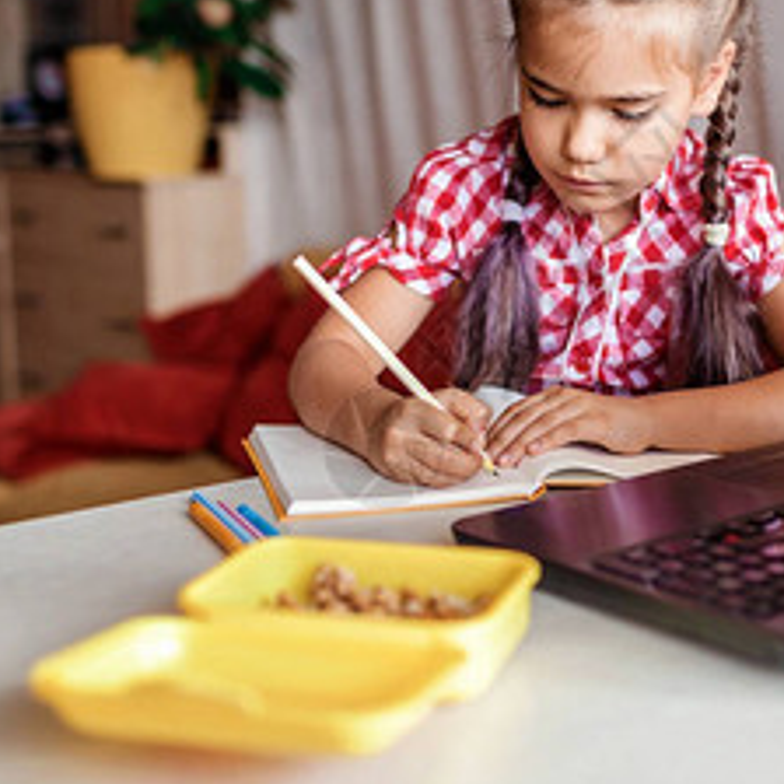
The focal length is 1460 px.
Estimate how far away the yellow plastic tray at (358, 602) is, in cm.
60.7
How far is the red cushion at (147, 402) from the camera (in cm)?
247.9
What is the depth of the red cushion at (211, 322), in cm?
265.2
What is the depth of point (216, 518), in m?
0.78
